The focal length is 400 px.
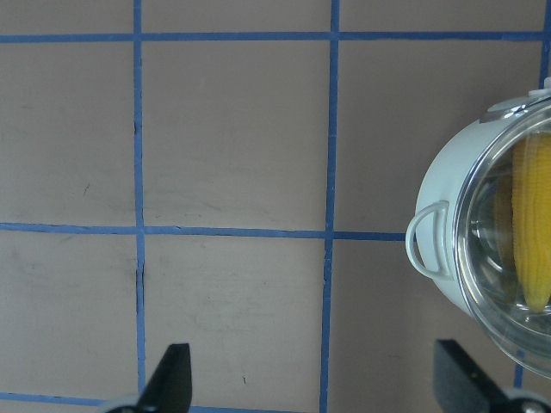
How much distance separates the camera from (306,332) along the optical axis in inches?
19.82

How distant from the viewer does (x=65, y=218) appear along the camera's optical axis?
0.513 metres

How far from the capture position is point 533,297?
15.92 inches

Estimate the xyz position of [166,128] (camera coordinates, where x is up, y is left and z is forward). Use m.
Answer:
(0.096, 0.140, 0.494)

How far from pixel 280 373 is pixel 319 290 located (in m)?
0.121

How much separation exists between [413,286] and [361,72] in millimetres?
266

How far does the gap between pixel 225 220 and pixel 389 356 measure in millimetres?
267

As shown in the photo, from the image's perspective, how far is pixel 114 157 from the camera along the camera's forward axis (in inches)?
19.76

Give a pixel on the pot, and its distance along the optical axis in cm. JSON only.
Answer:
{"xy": [439, 180], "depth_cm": 39.9}

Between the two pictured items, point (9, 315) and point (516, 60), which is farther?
point (9, 315)

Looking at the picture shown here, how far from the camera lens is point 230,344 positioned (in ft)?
1.680

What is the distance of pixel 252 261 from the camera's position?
0.501 m

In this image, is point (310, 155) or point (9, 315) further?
point (9, 315)

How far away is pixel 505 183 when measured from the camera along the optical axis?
421 millimetres

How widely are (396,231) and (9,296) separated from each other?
0.511 m

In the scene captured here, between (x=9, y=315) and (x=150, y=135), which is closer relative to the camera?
(x=150, y=135)

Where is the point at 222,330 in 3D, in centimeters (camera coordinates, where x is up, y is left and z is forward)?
(-16.1, 7.3, 51.1)

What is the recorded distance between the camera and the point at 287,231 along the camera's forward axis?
1.622 feet
